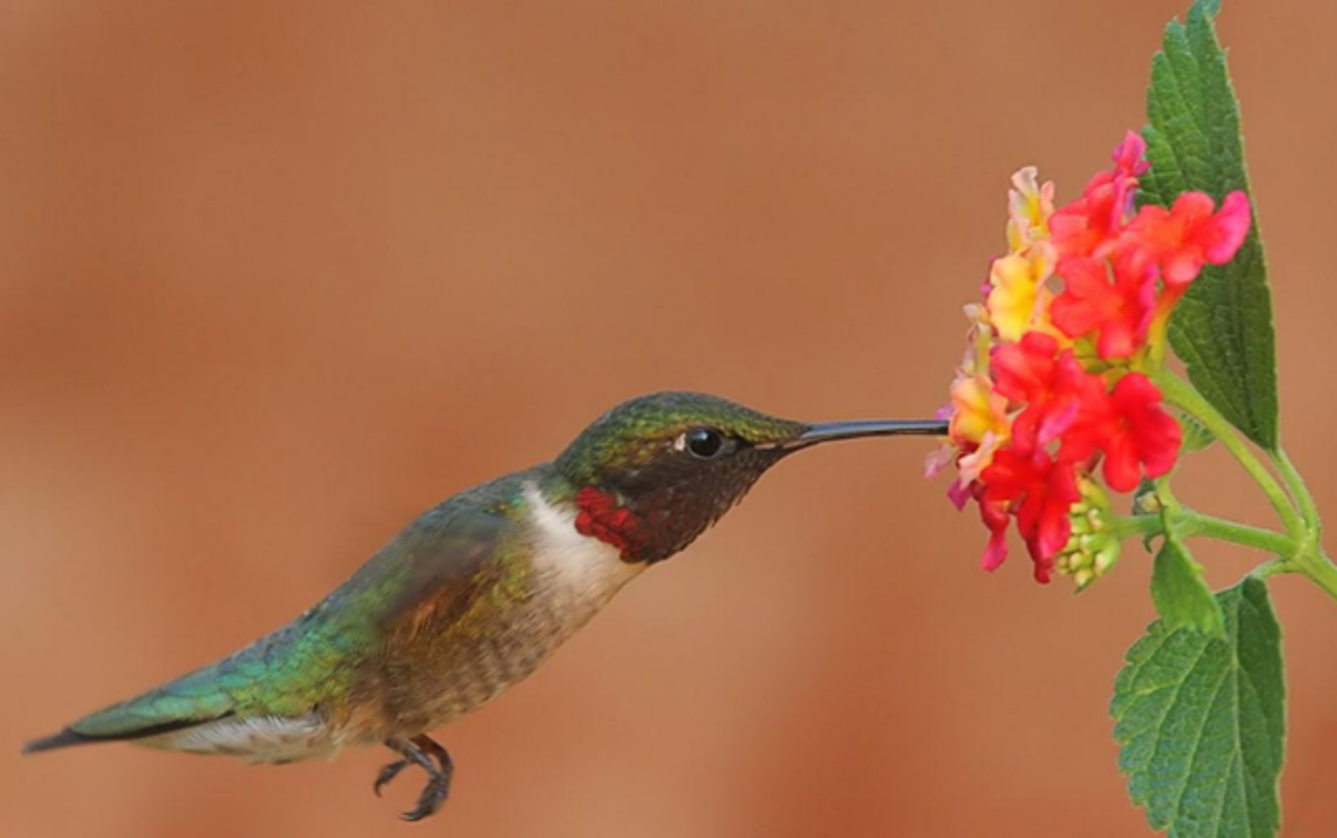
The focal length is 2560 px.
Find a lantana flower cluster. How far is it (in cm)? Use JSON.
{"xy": [1074, 362], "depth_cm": 20.5}
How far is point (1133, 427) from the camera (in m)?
0.205
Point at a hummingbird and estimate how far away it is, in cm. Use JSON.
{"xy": [475, 594], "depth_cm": 25.0}
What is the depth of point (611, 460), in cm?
24.5
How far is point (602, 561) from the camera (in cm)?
24.6
